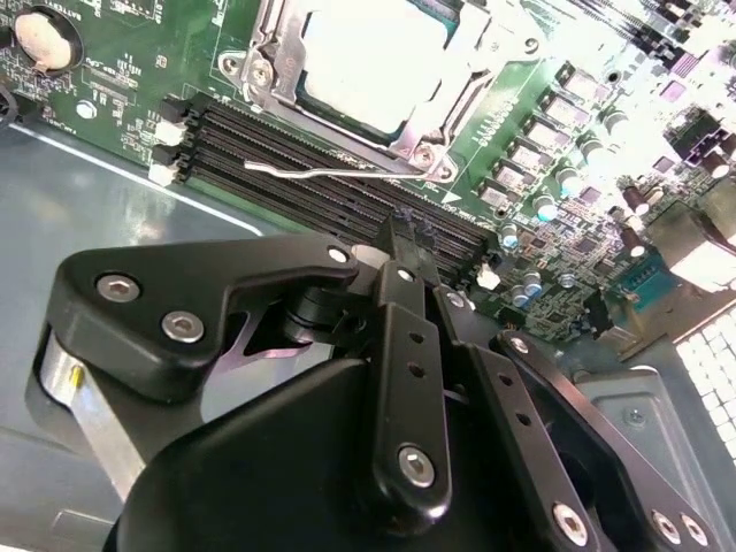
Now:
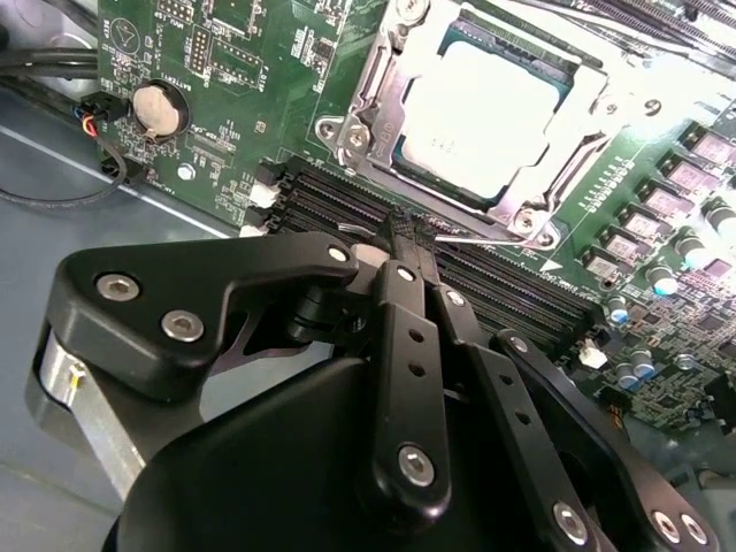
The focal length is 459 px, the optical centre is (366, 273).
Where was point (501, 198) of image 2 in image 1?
[401, 133]
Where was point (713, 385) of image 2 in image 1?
[590, 300]
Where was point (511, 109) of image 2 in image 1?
[404, 45]
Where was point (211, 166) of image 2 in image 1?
[112, 103]
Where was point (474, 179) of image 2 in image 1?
[375, 115]
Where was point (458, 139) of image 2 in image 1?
[357, 75]
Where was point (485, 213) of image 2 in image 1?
[388, 148]
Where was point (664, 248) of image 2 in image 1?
[546, 179]
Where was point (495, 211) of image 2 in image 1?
[396, 145]
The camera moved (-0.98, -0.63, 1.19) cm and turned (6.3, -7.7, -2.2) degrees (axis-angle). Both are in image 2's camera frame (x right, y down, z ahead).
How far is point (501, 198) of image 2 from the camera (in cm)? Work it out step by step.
In image 1: (401, 133)
Lens distortion: small
Corrected for the turn = (401, 133) rotated by (-6.3, 7.7, 2.2) degrees = (467, 187)
Parallax in x = 467 − 501 = -34 px
Pixels from centre = 467 − 366 = 101 px
Depth = (focal length × move right − pixels from centre × move ahead) ÷ parallax = (459 × (-0.98) − 101 × 1.19) ÷ (-34) = (-449.82 − 120.19) ÷ (-34) = -570.01 ÷ (-34) = 16.8 cm
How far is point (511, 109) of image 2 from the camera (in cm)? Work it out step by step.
In image 1: (404, 45)
Lens distortion: small
Corrected for the turn = (404, 45) rotated by (-6.3, 7.7, 2.2) degrees = (472, 104)
Parallax in x = 472 − 511 = -39 px
Pixels from centre = 472 − 366 = 106 px
Depth = (focal length × move right − pixels from centre × move ahead) ÷ parallax = (459 × (-0.98) − 106 × 1.19) ÷ (-39) = (-449.82 − 126.14) ÷ (-39) = -575.96 ÷ (-39) = 14.8 cm
